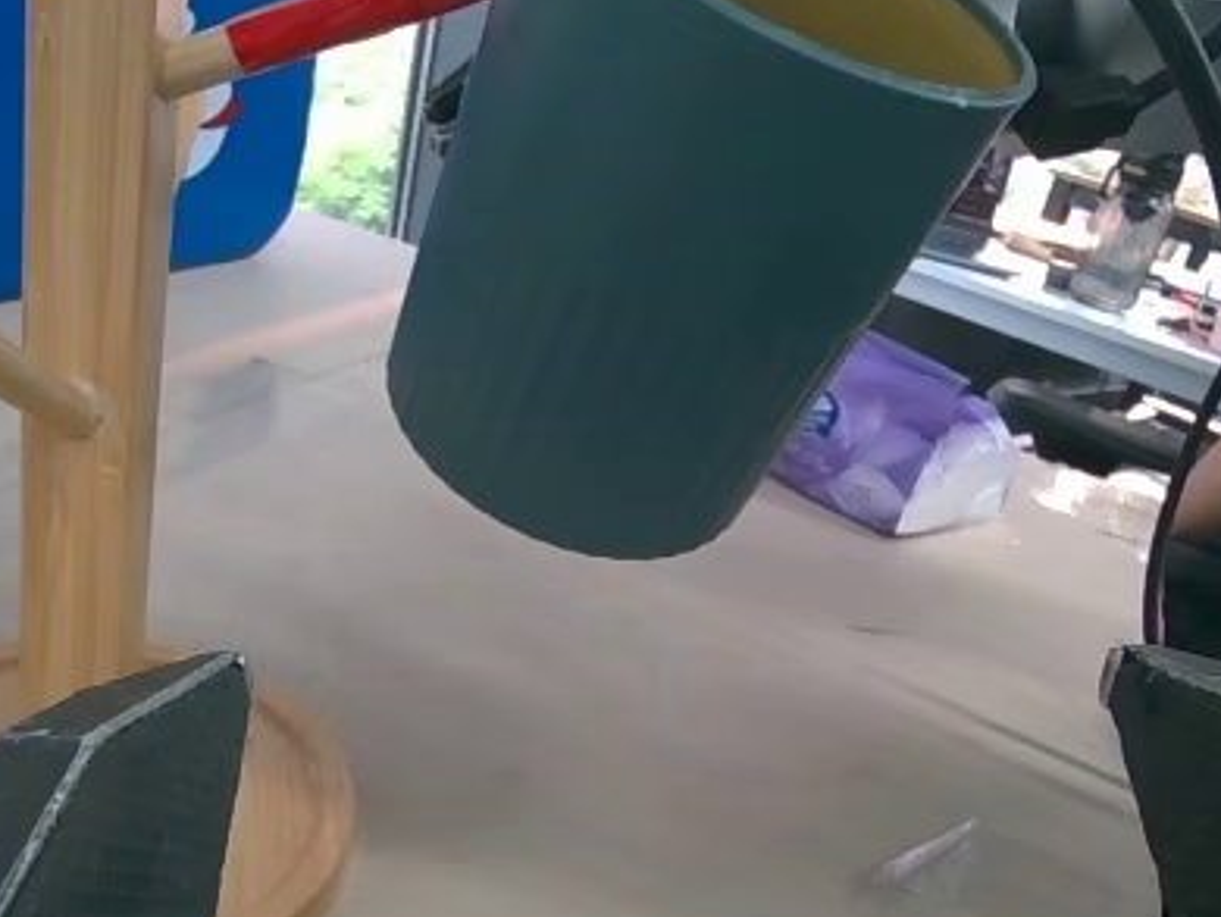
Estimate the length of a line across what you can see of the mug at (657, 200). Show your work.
Physical size ≈ 7.8 cm
Endpoints: (472, 72), (853, 336)
Size in the image = √((853 - 472)² + (336 - 72)²) = 464 px
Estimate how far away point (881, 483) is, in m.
0.526
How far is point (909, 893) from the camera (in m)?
0.311
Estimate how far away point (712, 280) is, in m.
0.196
